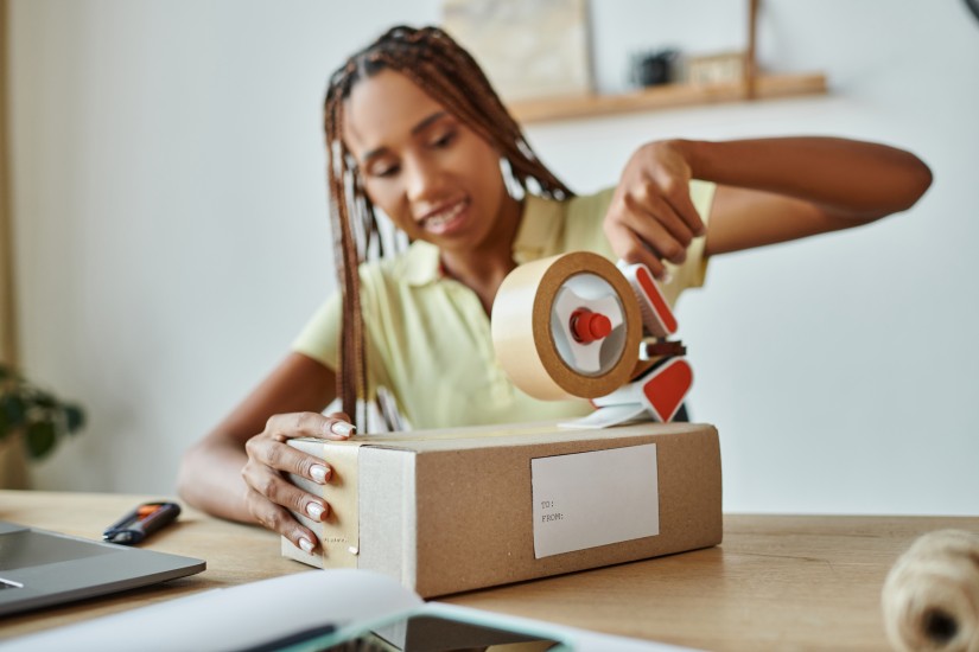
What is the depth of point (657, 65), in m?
2.168
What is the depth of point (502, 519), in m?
0.630
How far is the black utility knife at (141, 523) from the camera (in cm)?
91.6
